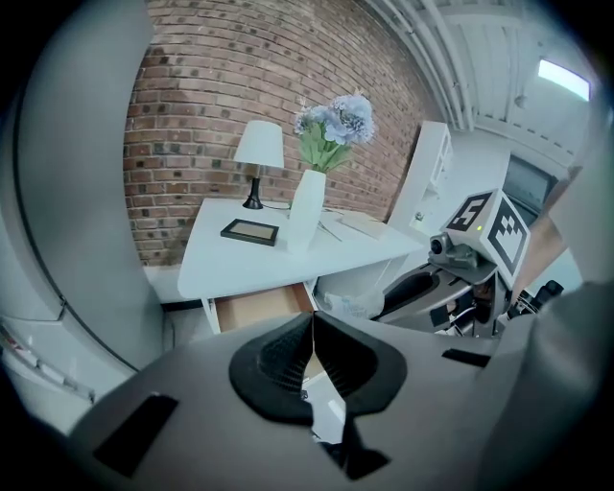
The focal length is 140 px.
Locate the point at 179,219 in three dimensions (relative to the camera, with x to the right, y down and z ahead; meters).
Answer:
(-0.650, -0.127, 0.585)

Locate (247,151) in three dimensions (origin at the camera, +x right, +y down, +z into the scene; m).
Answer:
(-0.228, -0.342, 0.460)

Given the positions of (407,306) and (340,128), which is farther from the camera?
(340,128)

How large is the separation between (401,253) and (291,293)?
54.1 cm

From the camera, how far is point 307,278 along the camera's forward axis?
1.079 ft

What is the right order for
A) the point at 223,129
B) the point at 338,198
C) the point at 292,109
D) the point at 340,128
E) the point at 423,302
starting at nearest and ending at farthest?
the point at 423,302 → the point at 340,128 → the point at 223,129 → the point at 292,109 → the point at 338,198

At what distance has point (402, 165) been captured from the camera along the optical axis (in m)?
1.31

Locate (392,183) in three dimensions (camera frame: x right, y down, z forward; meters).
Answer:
(0.915, -0.659, 1.378)

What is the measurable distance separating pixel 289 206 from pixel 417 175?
1446 millimetres

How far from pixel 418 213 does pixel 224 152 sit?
6.555ft

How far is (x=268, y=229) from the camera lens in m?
0.45

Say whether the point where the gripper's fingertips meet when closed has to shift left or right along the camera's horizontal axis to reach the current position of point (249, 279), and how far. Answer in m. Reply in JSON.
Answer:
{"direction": "left", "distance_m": 0.122}

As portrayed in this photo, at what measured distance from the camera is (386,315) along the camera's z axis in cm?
11.7

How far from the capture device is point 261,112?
1.749 feet

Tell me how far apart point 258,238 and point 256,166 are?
50.0 cm

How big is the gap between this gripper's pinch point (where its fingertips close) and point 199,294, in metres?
0.22

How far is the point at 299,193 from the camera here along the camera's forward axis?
1.018 feet

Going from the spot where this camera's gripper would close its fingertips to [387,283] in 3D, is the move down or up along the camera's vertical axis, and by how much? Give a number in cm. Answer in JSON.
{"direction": "down", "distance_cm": 26.0}

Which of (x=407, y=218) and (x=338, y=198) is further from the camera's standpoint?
(x=407, y=218)

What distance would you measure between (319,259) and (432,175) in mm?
1638

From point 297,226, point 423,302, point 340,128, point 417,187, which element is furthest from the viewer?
point 417,187

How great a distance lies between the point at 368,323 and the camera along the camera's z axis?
7.9 cm

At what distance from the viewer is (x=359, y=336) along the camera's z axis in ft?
0.22

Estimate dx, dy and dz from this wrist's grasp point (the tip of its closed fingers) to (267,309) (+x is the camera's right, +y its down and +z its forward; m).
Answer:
(-0.151, 0.172, 0.356)

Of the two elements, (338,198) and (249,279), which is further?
(338,198)

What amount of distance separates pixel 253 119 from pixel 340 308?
824 mm

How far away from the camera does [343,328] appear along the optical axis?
0.08m
